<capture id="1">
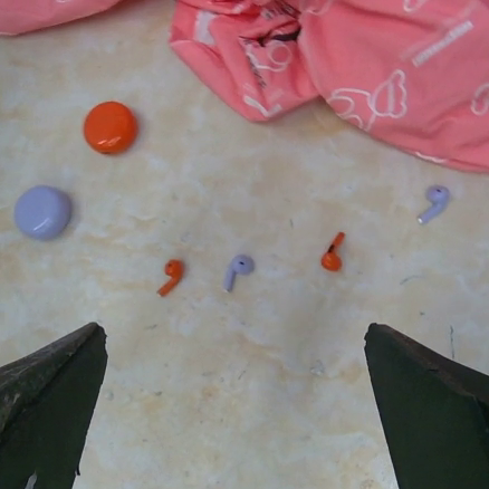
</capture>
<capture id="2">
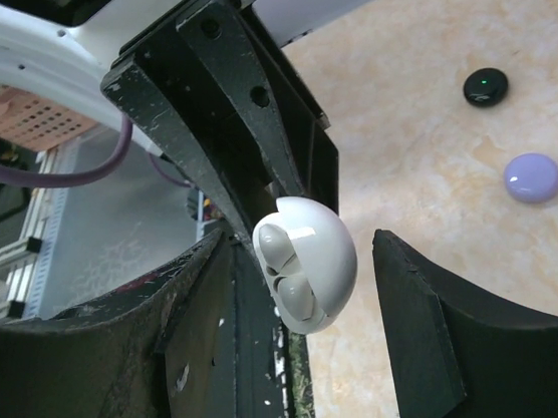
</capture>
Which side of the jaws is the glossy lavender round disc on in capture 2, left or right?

right

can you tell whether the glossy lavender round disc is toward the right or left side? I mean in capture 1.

left

